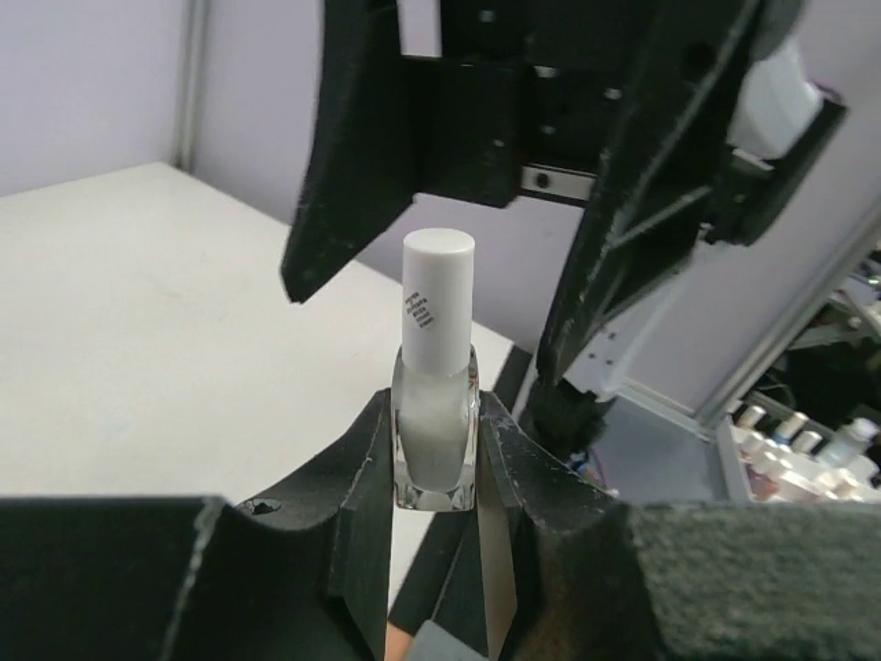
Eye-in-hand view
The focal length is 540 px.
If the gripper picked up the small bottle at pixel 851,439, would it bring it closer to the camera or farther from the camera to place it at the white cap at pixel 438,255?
closer
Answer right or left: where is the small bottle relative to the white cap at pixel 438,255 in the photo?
right
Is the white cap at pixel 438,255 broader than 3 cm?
nope
